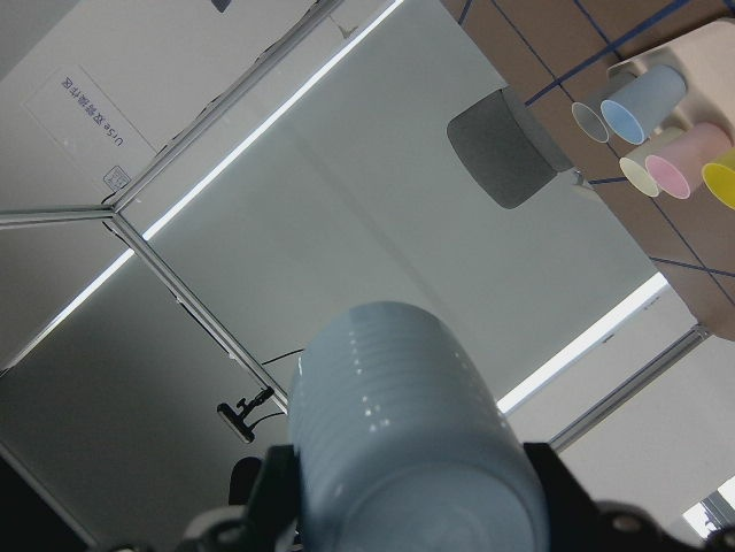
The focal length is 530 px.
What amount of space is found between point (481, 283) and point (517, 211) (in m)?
0.358

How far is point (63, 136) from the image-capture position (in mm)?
2478

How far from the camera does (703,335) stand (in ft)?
4.303

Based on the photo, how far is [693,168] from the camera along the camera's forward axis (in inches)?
27.09

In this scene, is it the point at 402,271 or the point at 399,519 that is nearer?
the point at 399,519

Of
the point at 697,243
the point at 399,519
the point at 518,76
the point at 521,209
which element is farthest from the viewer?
the point at 521,209

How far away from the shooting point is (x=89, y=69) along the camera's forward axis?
7.967 feet

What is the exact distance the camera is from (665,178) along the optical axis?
0.733m

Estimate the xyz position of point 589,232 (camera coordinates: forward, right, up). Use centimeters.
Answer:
(236.3, 97.2, 19.1)

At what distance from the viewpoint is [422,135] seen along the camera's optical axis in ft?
7.670

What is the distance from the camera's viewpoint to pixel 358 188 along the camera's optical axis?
239.0 cm

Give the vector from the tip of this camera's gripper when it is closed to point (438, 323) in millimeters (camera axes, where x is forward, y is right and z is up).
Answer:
(21, 11, 41)

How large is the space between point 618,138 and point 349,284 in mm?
1623

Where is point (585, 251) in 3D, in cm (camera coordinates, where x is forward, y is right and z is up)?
(237.8, 95.8, 11.1)

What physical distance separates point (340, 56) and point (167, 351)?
1.552 metres

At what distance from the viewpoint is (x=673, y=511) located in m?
2.458

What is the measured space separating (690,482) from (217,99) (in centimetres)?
256.5

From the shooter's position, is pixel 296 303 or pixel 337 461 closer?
pixel 337 461

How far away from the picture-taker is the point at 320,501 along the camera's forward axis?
0.127 meters

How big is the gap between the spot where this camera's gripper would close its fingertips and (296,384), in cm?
4.7

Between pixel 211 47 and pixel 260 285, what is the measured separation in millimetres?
1092

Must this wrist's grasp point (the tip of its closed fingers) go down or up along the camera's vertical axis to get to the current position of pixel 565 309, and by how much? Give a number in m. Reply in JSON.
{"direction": "down", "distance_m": 0.096}

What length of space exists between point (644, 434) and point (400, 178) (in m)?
1.594

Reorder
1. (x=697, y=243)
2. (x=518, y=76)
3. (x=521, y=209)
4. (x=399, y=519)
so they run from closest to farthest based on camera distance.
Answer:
1. (x=399, y=519)
2. (x=697, y=243)
3. (x=518, y=76)
4. (x=521, y=209)

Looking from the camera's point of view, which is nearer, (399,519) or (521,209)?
(399,519)

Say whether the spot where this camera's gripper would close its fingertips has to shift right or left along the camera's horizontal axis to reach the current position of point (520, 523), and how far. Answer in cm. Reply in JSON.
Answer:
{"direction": "right", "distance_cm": 2.4}

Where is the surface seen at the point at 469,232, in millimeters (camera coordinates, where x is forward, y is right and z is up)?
(2393, 444, 194)
